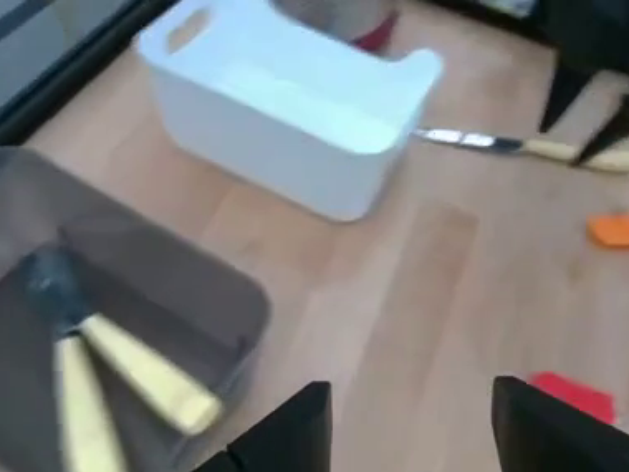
Give the sideways, vertical and forward/back distances from the fingertips to the knife at pixel column 522, row 146. Reply in plain English.
Answer: Seen from the gripper's frame, the fingertips reach the knife at pixel column 522, row 146 by moving 13.8 centimetres to the right, 2.4 centimetres up and 41.4 centimetres forward.
Project the fingertip-to-orange spatula at pixel column 623, row 231 vector onto the approach axis: how long is it? Reply in plain English.
Answer: Depth-wise, along the approach, the orange spatula at pixel column 623, row 231 lies in front of the fingers by 35.0 centimetres.
Does the orange spatula at pixel column 623, row 231 appear on the left or right relative to the tool tip? Reply in plain English.
Answer: Relative to my fingers, the orange spatula at pixel column 623, row 231 is on my right.
